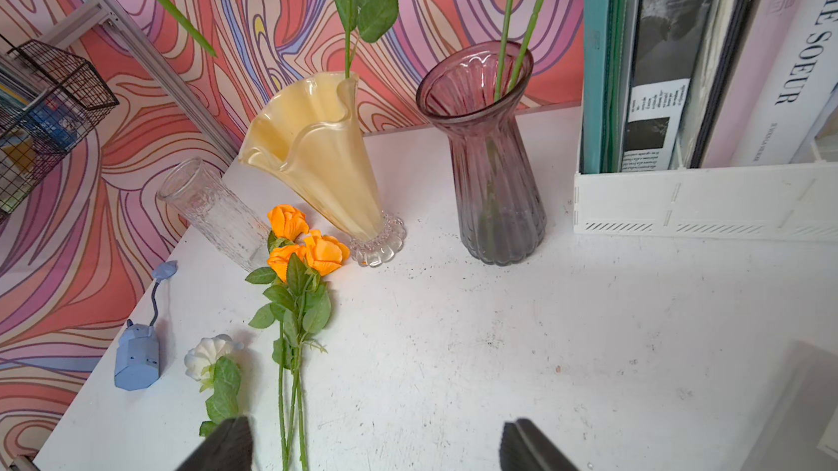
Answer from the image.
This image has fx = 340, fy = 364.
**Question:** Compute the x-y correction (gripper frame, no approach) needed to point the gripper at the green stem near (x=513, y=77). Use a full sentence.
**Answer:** The in-plane displacement from the gripper axis to the green stem near (x=513, y=77) amounts to 4.2 in to the right and 3.2 in up.

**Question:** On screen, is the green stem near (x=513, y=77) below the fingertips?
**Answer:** No.

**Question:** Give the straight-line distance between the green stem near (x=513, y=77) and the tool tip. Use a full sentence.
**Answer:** The gap between the jaw tips and the green stem near (x=513, y=77) is about 11.0 in.

